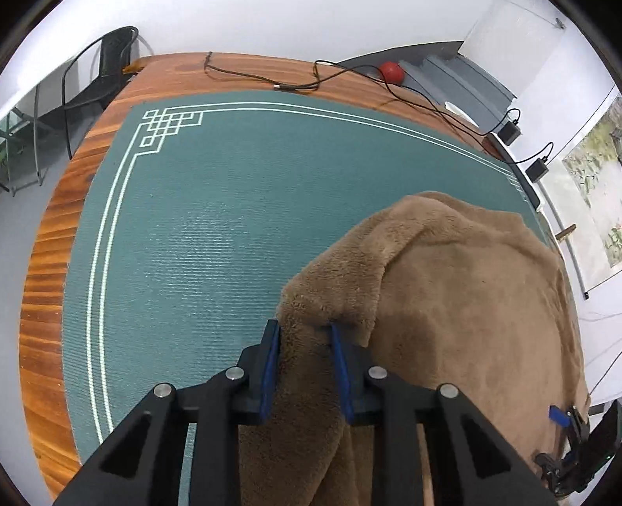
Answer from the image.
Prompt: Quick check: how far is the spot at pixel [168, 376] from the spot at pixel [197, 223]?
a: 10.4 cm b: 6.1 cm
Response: a

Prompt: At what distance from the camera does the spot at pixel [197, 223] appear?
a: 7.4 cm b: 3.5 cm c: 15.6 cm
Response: c

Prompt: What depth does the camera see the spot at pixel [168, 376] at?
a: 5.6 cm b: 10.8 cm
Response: b

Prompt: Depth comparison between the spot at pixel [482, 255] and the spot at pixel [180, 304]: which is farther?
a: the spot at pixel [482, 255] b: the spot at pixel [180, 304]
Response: a

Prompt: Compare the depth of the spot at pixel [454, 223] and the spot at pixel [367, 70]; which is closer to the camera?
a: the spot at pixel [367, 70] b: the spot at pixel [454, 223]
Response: b

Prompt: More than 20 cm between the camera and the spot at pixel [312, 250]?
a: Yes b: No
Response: b

